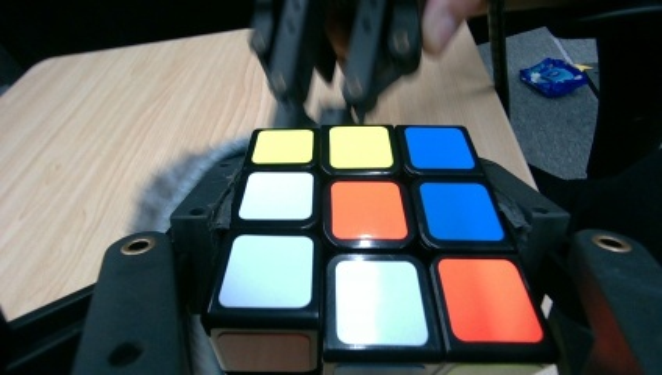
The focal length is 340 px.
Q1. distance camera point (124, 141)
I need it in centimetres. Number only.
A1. 34.1

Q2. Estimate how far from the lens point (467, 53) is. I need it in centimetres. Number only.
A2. 34.1

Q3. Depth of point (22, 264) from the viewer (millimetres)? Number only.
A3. 260

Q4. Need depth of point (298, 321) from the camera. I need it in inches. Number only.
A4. 2.2

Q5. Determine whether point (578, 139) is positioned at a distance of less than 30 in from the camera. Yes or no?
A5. No.

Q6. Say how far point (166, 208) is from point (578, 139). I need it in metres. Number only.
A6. 1.268

